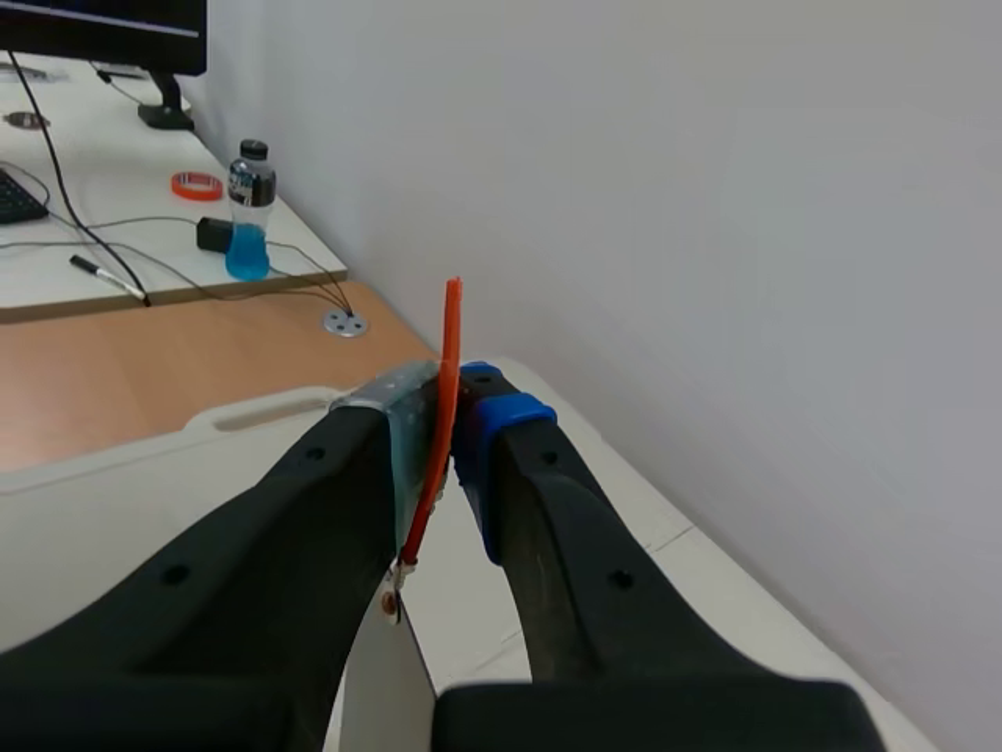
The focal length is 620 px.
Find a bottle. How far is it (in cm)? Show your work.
Pixel: (252, 176)
Opposite edges: (249, 279), (254, 140)
Apparent size = sqrt((254 - 249)**2 + (279 - 140)**2) = 139 px
Real size ~ 22.5 cm
Depth = focal length * real size / apparent size = 620 * 22.5 / 139 = 100.4 cm
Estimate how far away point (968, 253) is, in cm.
48.3
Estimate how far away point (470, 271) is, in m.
0.918
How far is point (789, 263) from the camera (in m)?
0.586
